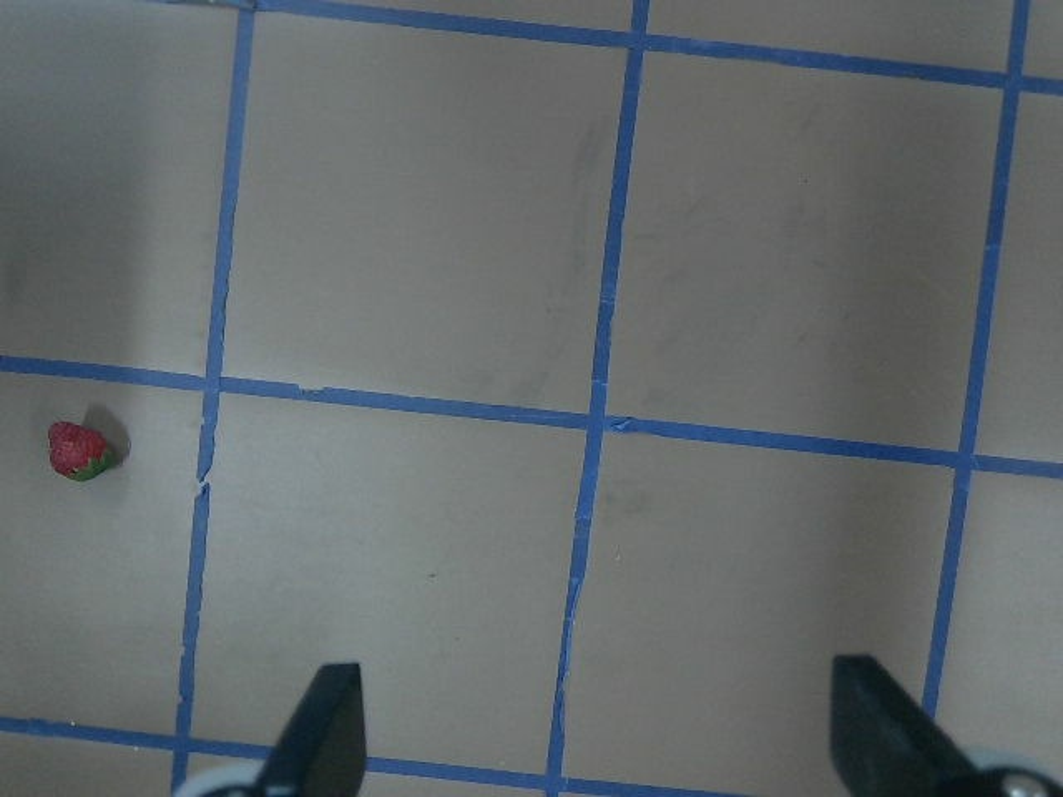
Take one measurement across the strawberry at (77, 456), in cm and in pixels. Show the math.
True size: about 2.9 cm
Opposite edges: (71, 477), (87, 429)
Apparent size = sqrt((87 - 71)^2 + (477 - 429)^2) = 51 px
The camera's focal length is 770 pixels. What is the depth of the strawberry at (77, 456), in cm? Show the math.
Depth = focal length * true size / apparent size = 770 * 2.9 / 51 = 43.8 cm
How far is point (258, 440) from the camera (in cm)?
48.7
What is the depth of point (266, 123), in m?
0.47
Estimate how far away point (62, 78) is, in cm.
47.4
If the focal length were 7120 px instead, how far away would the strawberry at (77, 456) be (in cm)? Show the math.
Depth = focal length * true size / apparent size = 7120 * 2.9 / 51 = 404.9 cm
